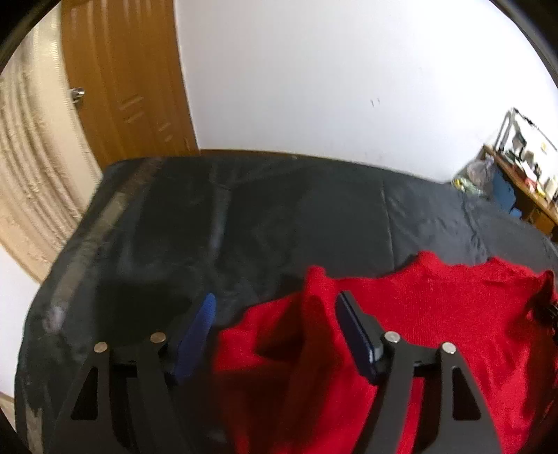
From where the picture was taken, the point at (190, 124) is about 125.7 cm away.
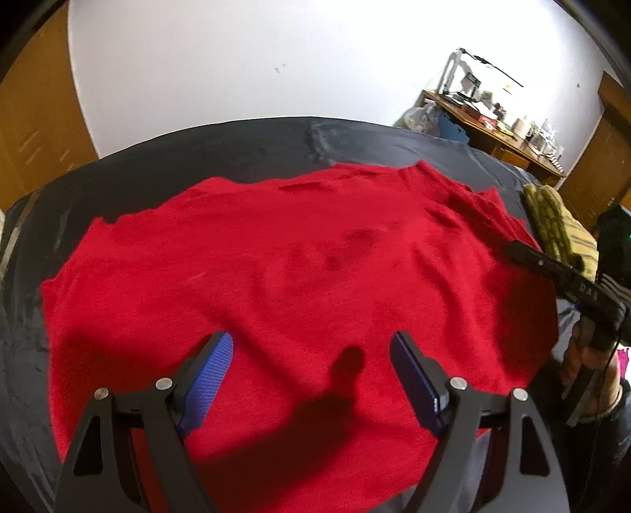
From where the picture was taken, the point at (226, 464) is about 9.3 cm away.
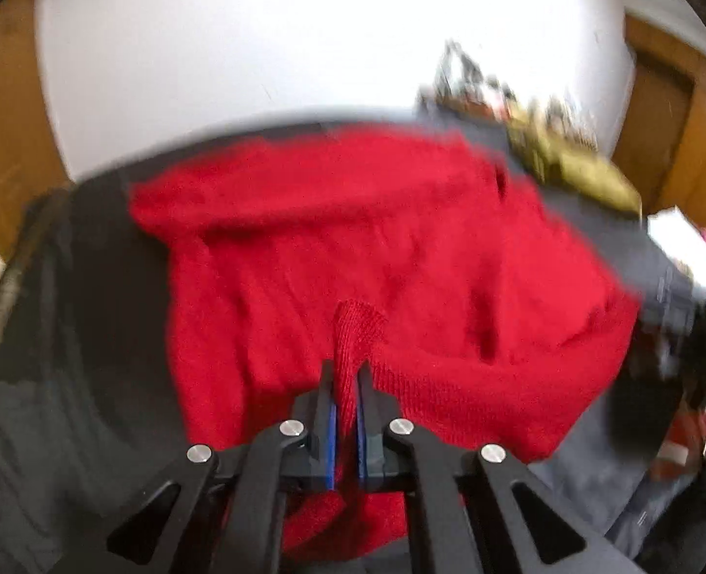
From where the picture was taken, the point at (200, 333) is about 19.7 cm away.
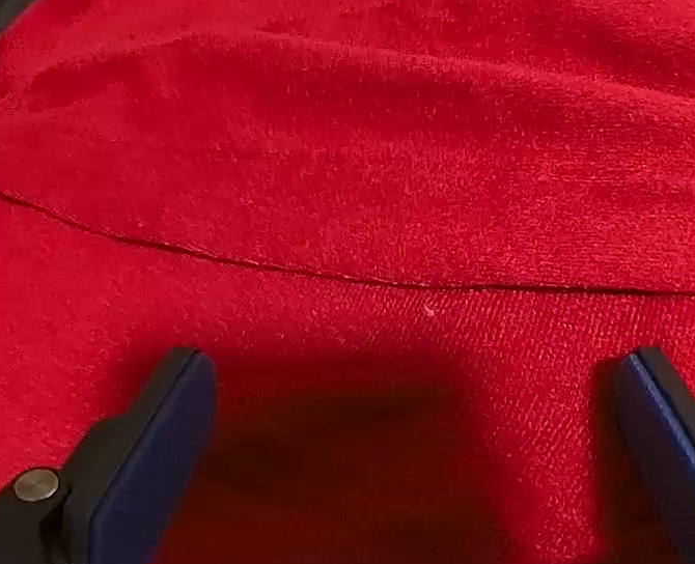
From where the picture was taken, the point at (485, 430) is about 11.7 cm away.
